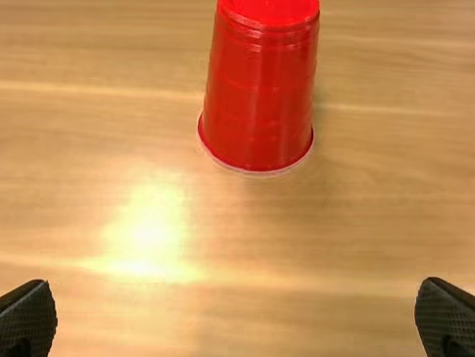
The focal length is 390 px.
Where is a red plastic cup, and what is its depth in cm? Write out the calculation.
Position in the image: (255, 127)
Endpoints: (208, 71), (313, 76)
Size in the image = sqrt((313 - 208)^2 + (76 - 71)^2) = 105 px
Physical size ≈ 7.0 cm
Depth = focal length * physical size / size in the image = 390 * 7.0 / 105 = 26.0 cm
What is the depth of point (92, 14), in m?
0.42
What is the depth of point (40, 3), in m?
0.43
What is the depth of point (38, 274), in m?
0.24
